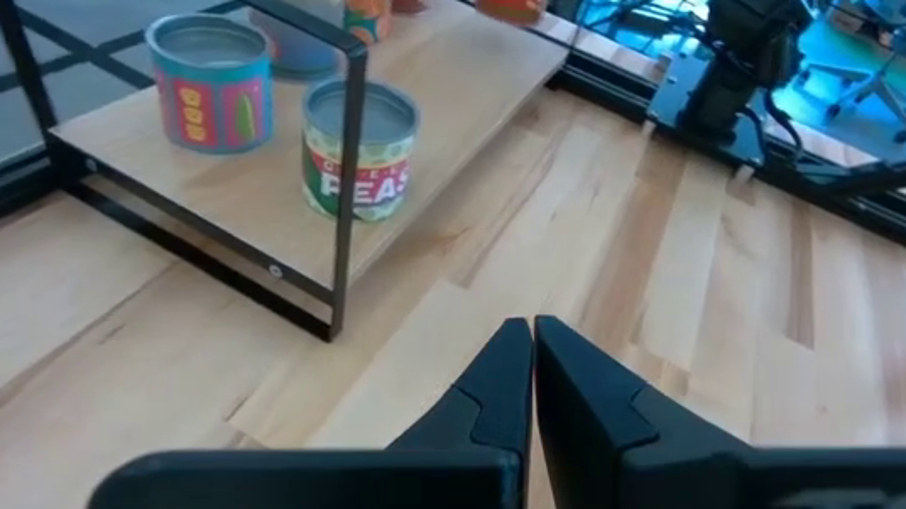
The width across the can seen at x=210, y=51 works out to 6 centimeters.
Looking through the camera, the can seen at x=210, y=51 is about 32 centimeters away.
